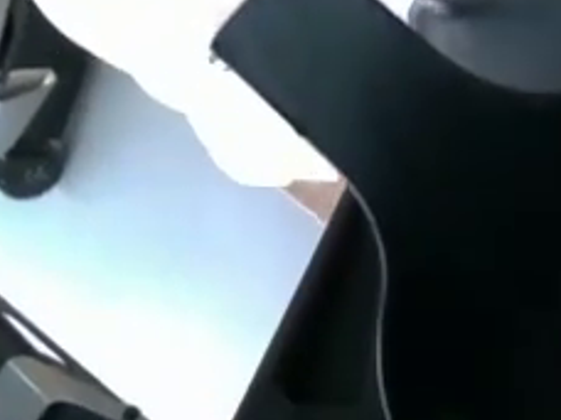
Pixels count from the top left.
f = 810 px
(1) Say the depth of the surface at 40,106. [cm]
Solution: About 181 cm.
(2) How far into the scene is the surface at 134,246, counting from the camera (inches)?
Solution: About 68 in.
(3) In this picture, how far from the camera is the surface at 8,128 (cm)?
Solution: About 178 cm.
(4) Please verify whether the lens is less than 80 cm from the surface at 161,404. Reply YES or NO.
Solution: NO.
